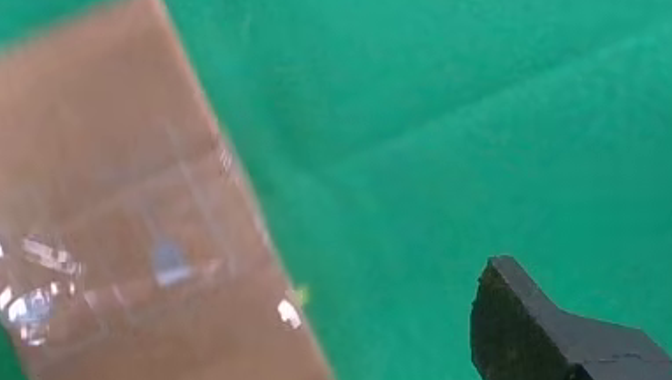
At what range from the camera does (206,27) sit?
1.193 ft

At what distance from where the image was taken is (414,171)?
40.6cm

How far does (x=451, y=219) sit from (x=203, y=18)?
0.16 metres

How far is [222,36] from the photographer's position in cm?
36.7

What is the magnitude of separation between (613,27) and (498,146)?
0.09 meters

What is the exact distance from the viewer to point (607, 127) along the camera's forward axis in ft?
1.45

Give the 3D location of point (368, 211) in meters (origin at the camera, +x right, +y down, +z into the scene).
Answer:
(0.015, 0.011, 0.400)

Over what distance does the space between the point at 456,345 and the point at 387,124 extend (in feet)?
0.41

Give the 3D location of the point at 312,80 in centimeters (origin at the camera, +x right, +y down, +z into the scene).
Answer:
(-1.3, -5.3, 38.4)

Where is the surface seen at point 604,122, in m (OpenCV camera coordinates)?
(0.137, -0.035, 0.441)

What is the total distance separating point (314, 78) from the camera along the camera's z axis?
0.38 m

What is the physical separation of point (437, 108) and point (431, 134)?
13mm

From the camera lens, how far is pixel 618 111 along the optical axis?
1.455ft

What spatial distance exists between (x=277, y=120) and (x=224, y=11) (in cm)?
5.8

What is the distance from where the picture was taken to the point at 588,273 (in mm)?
446

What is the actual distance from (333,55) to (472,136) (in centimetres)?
8.5

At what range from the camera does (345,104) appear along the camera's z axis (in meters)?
0.39

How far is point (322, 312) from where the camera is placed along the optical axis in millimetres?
395
